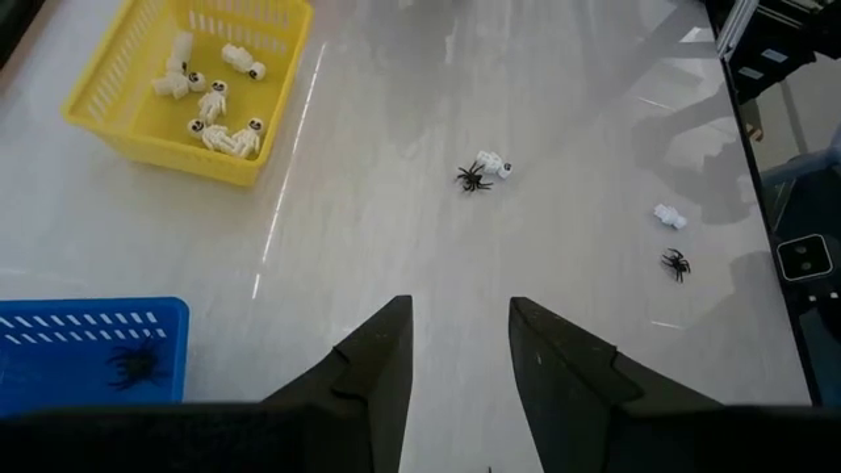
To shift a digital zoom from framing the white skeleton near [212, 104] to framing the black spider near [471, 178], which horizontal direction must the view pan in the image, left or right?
right
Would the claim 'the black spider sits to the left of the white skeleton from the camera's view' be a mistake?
yes
